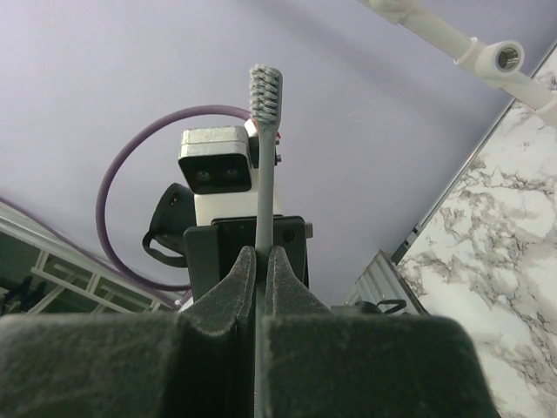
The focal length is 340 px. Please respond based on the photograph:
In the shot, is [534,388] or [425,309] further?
[425,309]

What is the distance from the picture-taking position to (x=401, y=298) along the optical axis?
57.9cm

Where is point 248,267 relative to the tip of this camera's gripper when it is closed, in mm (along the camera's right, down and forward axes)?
(-5, 0, -33)

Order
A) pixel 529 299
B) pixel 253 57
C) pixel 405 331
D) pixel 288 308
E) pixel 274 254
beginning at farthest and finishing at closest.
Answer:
pixel 253 57 → pixel 529 299 → pixel 274 254 → pixel 288 308 → pixel 405 331

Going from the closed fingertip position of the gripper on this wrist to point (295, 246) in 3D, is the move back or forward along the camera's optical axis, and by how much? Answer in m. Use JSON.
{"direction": "forward", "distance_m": 0.060}

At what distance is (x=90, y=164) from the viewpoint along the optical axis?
0.65 metres

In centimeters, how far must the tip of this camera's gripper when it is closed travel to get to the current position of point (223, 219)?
8.0

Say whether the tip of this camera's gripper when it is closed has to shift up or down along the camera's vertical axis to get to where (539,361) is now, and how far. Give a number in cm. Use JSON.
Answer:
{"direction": "down", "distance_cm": 12.9}

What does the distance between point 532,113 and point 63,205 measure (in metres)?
0.84

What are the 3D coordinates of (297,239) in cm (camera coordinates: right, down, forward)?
(1.0, 1.7, 20.8)

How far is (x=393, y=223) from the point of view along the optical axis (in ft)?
2.28

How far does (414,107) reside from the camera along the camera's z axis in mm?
616

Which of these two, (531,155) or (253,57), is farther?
(253,57)

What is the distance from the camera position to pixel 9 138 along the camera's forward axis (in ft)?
2.09

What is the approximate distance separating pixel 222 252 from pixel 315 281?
1.838 ft

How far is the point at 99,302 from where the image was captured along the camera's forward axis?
238.4cm

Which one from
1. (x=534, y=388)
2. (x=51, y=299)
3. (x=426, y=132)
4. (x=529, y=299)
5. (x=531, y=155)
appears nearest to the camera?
(x=534, y=388)

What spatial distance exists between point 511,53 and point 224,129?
35.2cm

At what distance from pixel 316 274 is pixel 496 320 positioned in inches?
15.12

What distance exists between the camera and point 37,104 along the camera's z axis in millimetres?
615

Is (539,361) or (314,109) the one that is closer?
(539,361)

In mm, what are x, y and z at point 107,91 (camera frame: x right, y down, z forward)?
(-312, -216, 606)

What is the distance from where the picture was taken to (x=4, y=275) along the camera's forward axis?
91.05 inches

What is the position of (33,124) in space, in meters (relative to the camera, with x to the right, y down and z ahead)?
(-0.461, -0.163, 0.627)

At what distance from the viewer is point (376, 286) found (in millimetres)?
670

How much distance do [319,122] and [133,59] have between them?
0.34 metres

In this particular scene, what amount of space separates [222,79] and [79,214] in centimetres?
39.8
